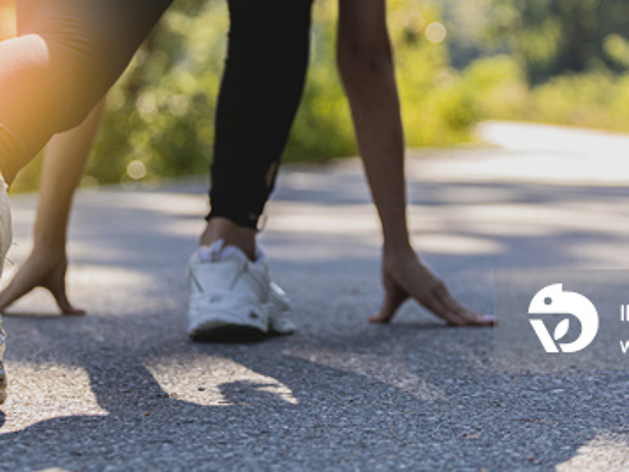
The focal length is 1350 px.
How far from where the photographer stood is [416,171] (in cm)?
1308

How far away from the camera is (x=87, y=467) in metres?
1.63

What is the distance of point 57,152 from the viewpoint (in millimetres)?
2995

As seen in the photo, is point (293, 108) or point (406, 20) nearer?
point (293, 108)

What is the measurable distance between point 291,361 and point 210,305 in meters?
0.25

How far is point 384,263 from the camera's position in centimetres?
305

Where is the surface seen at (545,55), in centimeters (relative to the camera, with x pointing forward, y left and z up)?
(5363, -903, 709)

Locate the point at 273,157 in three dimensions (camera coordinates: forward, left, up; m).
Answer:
(2.91, 0.09, 0.17)

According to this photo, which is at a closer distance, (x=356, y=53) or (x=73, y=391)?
(x=73, y=391)

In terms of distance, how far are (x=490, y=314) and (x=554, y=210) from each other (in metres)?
4.34

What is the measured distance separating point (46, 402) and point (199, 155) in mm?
9773

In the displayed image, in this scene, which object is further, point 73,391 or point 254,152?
point 254,152

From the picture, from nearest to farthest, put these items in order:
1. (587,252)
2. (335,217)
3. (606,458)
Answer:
(606,458) → (587,252) → (335,217)

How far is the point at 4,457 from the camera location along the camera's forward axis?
5.45 feet

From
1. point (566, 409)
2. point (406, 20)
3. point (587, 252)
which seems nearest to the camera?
point (566, 409)

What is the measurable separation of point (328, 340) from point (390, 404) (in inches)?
28.9

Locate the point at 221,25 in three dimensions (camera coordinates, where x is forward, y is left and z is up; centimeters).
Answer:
(1526, 106, 239)

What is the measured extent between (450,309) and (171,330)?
624 mm

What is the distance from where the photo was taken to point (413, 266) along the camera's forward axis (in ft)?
9.96

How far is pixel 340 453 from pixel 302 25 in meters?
1.35

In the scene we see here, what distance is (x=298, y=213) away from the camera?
7.32 m

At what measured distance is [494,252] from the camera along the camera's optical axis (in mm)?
5229

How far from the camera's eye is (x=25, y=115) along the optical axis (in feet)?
6.27
